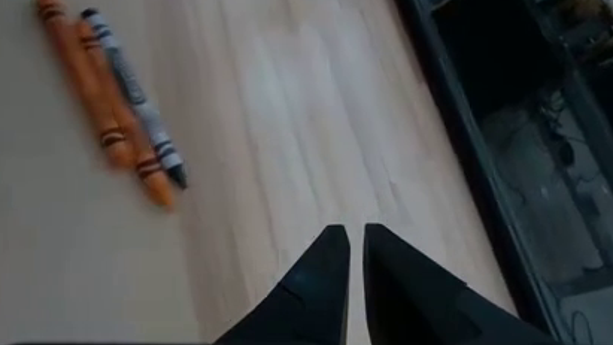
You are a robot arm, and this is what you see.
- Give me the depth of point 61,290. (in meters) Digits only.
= 0.165
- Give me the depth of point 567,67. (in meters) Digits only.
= 2.172
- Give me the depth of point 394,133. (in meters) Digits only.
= 0.364
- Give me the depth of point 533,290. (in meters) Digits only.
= 0.374
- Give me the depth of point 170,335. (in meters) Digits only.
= 0.184
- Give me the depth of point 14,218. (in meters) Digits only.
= 0.164
